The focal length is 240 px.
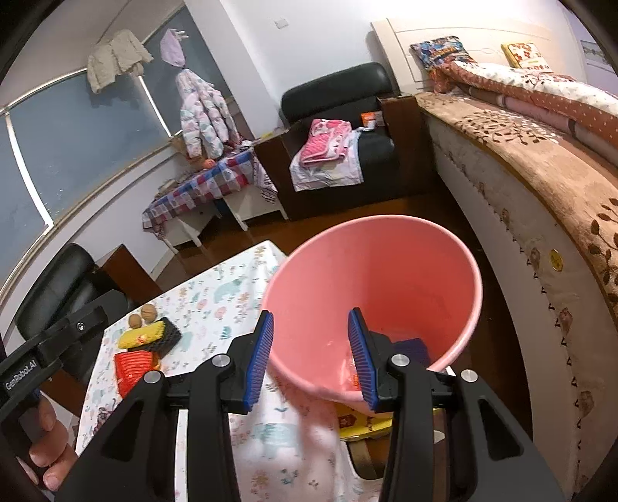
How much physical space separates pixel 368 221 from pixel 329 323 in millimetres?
158

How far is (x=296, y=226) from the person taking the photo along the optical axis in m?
1.455

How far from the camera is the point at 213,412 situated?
5.2 cm

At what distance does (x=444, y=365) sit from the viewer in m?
0.131

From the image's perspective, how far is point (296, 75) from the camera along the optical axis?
4.748 feet

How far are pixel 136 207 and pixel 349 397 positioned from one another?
2.250 metres

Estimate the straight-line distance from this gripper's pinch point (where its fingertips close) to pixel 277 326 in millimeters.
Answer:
128

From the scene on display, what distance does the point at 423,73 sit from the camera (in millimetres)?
1128

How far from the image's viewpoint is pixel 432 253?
0.258 meters

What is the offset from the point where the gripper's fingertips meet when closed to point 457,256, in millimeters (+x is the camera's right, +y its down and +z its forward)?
(148, -34, 80)

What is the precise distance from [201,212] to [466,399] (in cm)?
220.9

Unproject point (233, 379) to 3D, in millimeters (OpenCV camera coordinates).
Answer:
(-27, 43, 71)

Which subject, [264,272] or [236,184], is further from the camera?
[236,184]

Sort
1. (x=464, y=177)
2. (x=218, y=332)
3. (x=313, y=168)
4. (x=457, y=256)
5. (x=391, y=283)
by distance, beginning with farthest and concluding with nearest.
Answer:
1. (x=313, y=168)
2. (x=464, y=177)
3. (x=391, y=283)
4. (x=218, y=332)
5. (x=457, y=256)

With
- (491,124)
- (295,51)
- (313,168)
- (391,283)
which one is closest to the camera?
(391,283)

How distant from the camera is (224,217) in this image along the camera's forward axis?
2.147 metres

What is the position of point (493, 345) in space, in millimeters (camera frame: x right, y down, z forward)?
(522, 259, 493)

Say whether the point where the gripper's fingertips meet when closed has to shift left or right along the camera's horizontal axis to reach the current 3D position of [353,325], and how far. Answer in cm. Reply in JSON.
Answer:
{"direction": "right", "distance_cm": 1.9}

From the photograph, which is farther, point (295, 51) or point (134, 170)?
point (134, 170)

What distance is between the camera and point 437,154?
0.972m

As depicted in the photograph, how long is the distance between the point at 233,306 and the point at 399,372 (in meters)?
0.298

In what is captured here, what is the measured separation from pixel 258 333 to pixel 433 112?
3.506 feet

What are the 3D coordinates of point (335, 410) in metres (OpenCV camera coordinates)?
(0.033, 0.208, 0.267)

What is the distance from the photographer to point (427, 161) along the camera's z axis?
1.050 m

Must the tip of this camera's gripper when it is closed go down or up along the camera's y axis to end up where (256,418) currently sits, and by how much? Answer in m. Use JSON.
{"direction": "down", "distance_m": 0.118}

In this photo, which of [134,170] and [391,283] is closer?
[391,283]

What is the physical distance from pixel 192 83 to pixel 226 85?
41.4 cm
